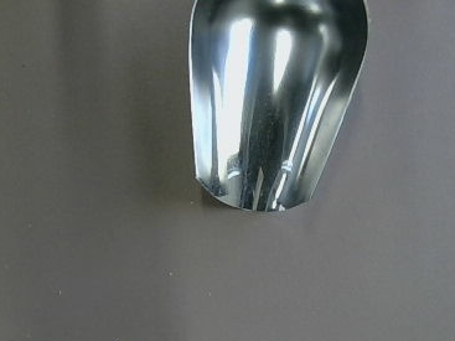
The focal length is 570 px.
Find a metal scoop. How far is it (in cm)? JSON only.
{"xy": [279, 25], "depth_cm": 31.7}
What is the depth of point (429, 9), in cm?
34.8
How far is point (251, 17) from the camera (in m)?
0.316
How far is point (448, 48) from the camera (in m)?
0.347
